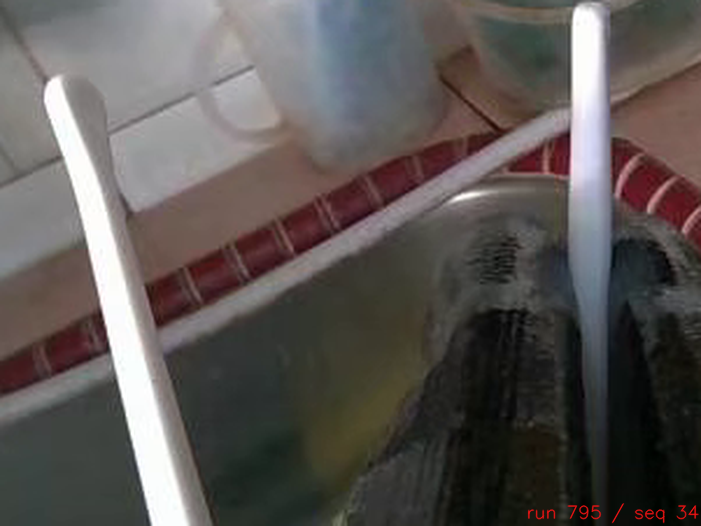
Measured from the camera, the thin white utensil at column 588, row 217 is nine centimetres away.
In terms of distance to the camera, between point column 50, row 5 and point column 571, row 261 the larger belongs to point column 50, row 5.
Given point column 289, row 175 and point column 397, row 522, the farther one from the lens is point column 289, row 175.
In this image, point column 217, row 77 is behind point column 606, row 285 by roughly thirty-two centimetres.
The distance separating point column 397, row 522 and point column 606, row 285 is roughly three centimetres.
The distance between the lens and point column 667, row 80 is thirty-four centimetres.
